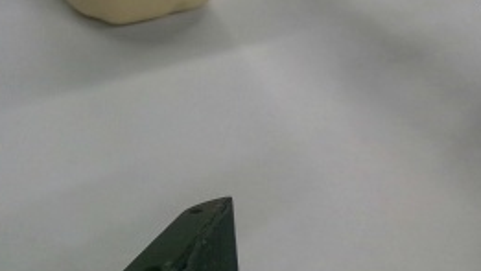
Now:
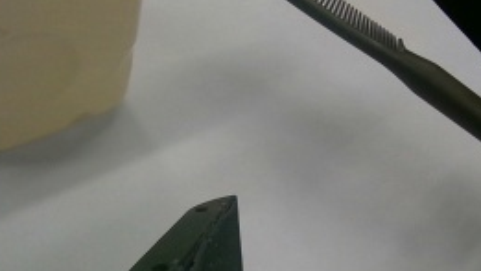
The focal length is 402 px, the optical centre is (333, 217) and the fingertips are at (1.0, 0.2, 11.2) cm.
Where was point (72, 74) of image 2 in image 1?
out of view
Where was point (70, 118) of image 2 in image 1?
[171, 6]
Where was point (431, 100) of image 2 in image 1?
out of view
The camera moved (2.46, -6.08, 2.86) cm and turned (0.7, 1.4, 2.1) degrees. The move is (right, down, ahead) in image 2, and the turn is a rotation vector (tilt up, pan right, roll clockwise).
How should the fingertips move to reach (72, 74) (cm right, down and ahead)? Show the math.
In image 1: out of view, so can't triangulate
Depth ≈ 15.7 cm
Right of the camera ≈ -10.3 cm
Down from the camera ≈ -5.7 cm
Offset = (right, down, depth) − fingertips = (-10.3, -5.7, 15.7) − (1.0, 0.2, 11.2) = (-11.3, -5.9, 4.5) cm
Between the fingers? no
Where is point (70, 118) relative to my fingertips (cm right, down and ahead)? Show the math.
In image 1: (171, 6)
Lens distortion: small
Without the rotation = (171, 6) rotated by (-0.7, -1.4, -2.1) degrees = (153, 16)
Parallax in y = 16 − 118 = -102 px
Pixels from centre = 16 − 217 = -201 px
Depth = (focal length × move down − pixels from centre × move ahead) / parallax = (402 × (-6.08) − (-201) × 2.86) / (-102) = (-2444.16 − (-574.86)) / (-102) = -1869.3 / (-102) = 18.3 cm
Right of the camera ≈ -12.2 cm
Down from the camera ≈ -4.5 cm
Offset = (right, down, depth) − fingertips = (-12.2, -4.5, 18.3) − (1.0, 0.2, 11.2) = (-13.2, -4.7, 7.1) cm
Between the fingers? no
